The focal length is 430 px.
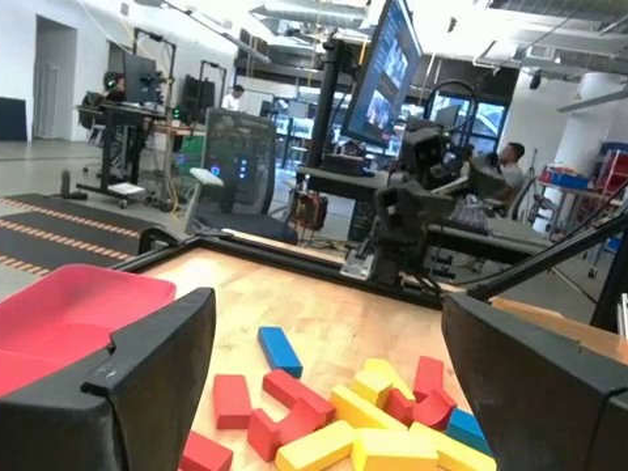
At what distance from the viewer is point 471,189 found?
571mm

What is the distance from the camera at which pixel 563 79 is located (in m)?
5.114

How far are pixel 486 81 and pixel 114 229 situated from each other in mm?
4529

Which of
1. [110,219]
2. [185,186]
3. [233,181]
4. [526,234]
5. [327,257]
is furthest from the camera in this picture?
[185,186]

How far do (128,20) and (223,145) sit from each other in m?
4.149

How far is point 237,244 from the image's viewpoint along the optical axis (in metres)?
0.865

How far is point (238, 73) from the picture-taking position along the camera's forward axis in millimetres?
5213

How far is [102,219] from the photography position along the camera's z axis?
366.3cm

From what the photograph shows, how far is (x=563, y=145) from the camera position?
5.061 m

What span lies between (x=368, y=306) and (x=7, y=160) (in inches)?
220.72

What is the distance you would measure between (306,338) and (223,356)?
123 millimetres

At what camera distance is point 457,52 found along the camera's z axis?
522.2cm

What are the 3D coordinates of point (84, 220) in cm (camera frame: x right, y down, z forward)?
(-196.0, -12.7, 352.5)

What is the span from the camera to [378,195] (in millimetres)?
574

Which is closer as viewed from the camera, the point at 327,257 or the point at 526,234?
the point at 327,257

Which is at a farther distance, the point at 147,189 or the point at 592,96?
the point at 592,96

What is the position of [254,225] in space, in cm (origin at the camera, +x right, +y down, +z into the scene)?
(-33.6, -5.4, 237.1)
